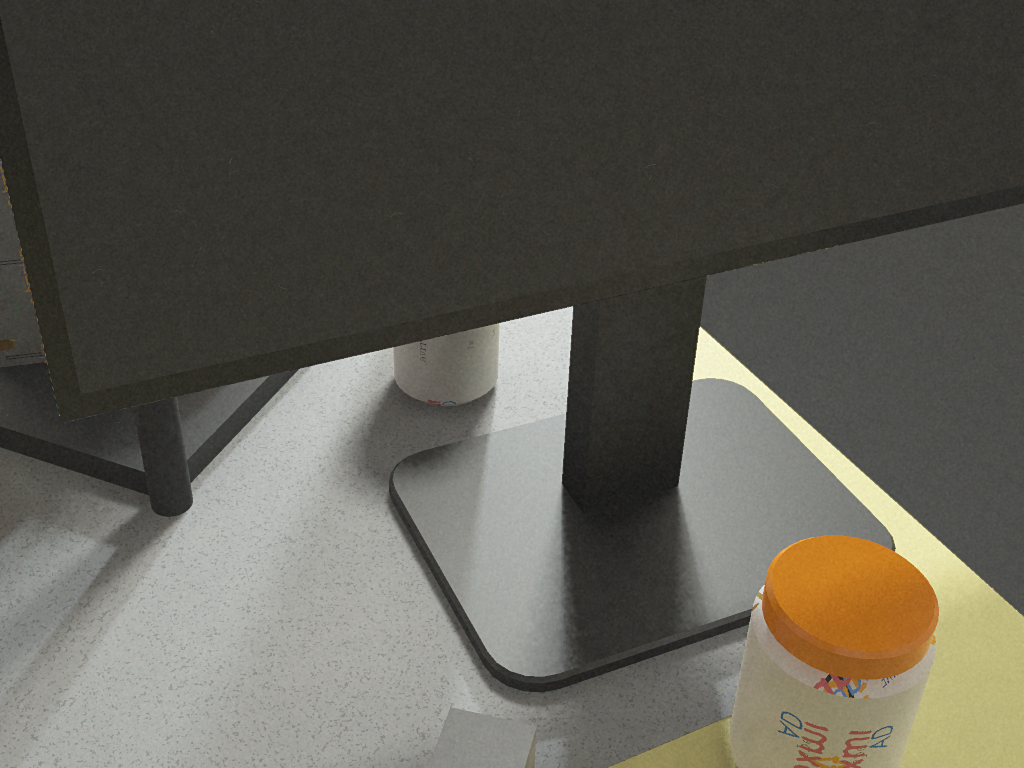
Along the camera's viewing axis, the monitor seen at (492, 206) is 511 mm out.
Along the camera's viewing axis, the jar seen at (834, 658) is 469 mm out.
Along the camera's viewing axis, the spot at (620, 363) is 603 mm out.
